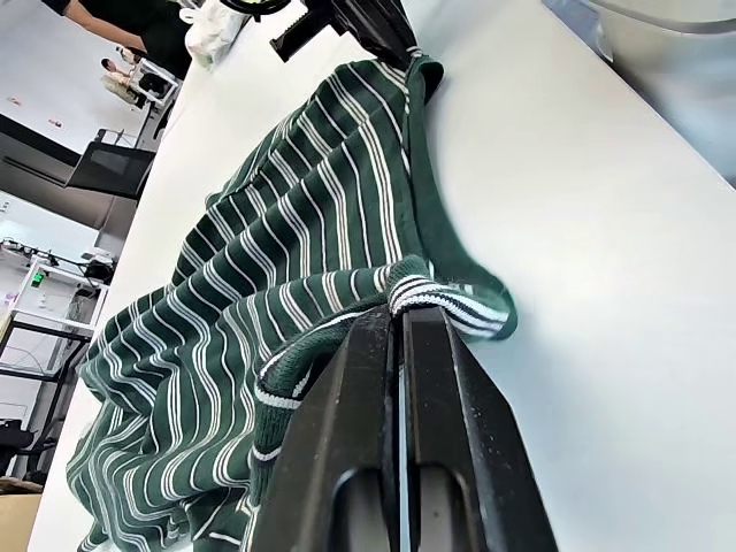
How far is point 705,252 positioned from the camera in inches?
4.34

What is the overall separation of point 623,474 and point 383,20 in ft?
0.873

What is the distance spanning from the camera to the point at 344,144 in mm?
252

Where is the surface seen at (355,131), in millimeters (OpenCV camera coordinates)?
(-20, -118, 251)

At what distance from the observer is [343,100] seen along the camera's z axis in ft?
0.905

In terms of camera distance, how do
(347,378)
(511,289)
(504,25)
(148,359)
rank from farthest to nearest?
(148,359), (504,25), (511,289), (347,378)

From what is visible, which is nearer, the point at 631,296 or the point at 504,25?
the point at 631,296

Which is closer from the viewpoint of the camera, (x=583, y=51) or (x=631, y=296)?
(x=631, y=296)

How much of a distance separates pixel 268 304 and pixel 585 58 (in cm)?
21.9

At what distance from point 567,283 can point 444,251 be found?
0.055 meters

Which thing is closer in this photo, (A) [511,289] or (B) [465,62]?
(A) [511,289]

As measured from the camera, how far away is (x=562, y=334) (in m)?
0.126

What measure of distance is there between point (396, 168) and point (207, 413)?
20.3 centimetres

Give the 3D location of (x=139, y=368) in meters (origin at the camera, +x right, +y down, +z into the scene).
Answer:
(-0.224, 0.067, 0.319)

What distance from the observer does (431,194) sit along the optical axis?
18.7 cm

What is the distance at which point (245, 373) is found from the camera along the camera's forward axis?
0.747 ft

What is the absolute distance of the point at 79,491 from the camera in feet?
1.013

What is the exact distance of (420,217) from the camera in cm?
18.4

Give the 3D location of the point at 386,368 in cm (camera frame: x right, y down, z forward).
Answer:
(0.1, 1.4, 6.7)

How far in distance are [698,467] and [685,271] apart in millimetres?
58

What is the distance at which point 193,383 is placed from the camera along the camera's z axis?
26.0 centimetres

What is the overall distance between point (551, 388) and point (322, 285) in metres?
0.122

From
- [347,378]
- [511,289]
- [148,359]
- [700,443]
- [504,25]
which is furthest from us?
[148,359]
